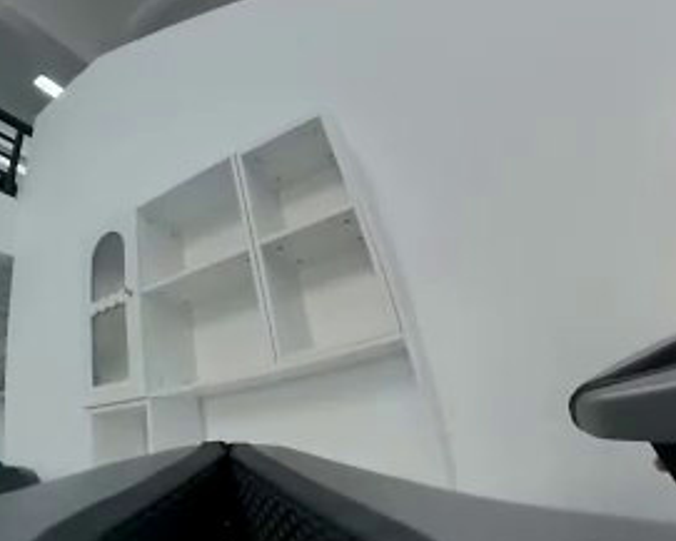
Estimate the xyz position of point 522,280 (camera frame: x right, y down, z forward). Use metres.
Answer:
(0.471, 0.025, 0.966)

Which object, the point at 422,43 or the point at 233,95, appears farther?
the point at 233,95

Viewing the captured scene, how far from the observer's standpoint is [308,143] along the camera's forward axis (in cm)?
106.9

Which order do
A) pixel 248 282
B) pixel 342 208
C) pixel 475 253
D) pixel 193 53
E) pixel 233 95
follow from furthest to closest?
pixel 193 53 → pixel 233 95 → pixel 248 282 → pixel 475 253 → pixel 342 208

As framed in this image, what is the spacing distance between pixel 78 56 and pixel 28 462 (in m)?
3.780

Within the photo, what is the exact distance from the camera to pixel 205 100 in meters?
1.505

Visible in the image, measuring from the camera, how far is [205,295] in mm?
1146

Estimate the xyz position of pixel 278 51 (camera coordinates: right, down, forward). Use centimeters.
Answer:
(-21.0, -93.1, 145.0)

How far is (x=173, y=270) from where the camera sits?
1201mm

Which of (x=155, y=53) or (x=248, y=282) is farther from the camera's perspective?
(x=155, y=53)

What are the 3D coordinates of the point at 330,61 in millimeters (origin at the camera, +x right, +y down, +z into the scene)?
(4, -793, 1342)

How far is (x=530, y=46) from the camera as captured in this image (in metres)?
1.127

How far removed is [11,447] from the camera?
1322 millimetres

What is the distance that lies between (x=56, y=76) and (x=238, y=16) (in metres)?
2.925

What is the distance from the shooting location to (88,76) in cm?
203.2

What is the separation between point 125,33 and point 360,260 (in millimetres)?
4765

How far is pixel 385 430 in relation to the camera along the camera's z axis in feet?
3.150

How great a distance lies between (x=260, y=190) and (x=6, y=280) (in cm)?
259.5

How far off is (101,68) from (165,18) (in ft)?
8.245

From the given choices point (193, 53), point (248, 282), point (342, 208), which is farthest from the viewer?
point (193, 53)

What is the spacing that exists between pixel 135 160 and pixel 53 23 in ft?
9.364

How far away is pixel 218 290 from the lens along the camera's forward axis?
3.721 ft
